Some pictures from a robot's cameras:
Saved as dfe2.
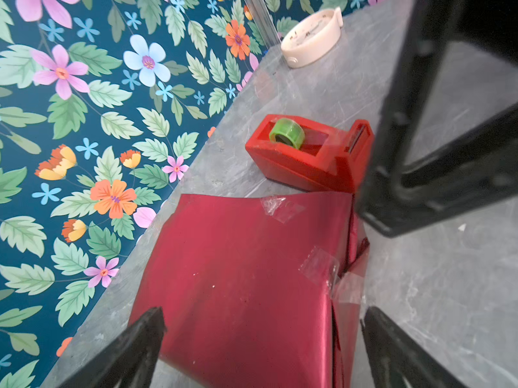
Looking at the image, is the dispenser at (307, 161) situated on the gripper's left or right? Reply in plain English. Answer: Confirmed: right.
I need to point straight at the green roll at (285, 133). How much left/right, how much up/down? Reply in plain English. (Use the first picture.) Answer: 2.6 cm right and 3.8 cm up should do it.
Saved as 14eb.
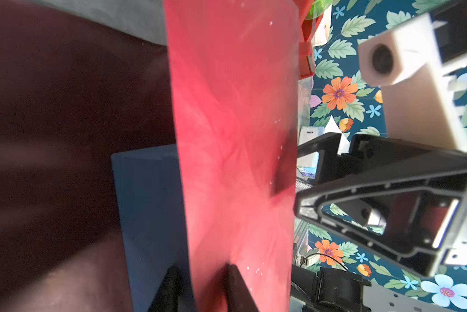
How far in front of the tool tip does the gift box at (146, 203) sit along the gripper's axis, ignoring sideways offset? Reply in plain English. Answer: It's 1.7 cm.
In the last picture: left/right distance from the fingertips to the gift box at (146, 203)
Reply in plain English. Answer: Best guess: 2.9 cm left.
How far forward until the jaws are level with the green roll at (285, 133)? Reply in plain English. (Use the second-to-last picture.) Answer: 18.2 cm or so.
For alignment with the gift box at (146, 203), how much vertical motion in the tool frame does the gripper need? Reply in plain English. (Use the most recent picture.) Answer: Should be 3.0 cm up.
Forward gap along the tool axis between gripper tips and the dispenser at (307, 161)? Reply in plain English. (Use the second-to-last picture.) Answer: 15.5 cm in the pointing direction.
